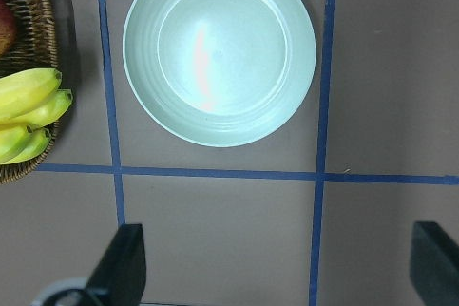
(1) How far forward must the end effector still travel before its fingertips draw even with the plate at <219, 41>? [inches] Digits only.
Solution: 12.8
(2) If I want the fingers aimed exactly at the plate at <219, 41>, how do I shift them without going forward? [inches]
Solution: left 1.8 / up 2.3
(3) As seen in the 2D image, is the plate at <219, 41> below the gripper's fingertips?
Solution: no
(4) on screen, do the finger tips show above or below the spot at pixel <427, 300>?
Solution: above
